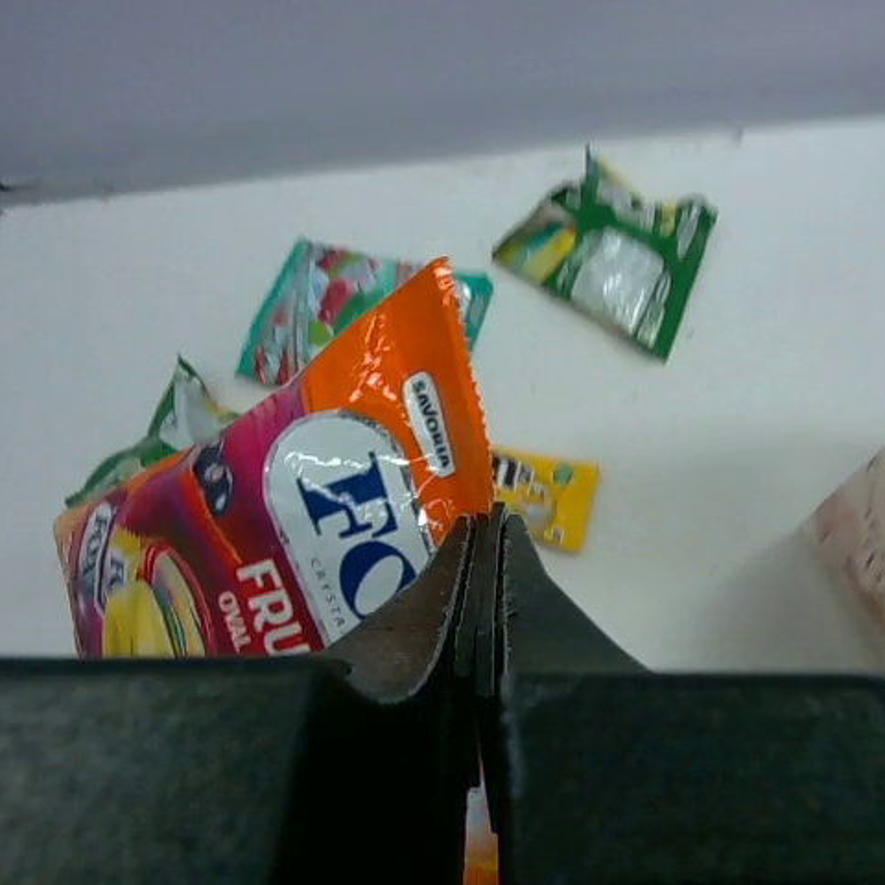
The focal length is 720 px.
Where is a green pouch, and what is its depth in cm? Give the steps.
Pixel: (618, 257)
Endpoints: (546, 199), (692, 285)
Apparent span = sqrt((692 - 546)**2 + (285 - 199)**2) = 169 px
Actual span ~ 13.7 cm
Depth = focal length * actual span / apparent span = 720 * 13.7 / 169 = 58.4 cm
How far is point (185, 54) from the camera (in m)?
0.556
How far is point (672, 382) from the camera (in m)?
0.534
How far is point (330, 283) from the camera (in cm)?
54.6
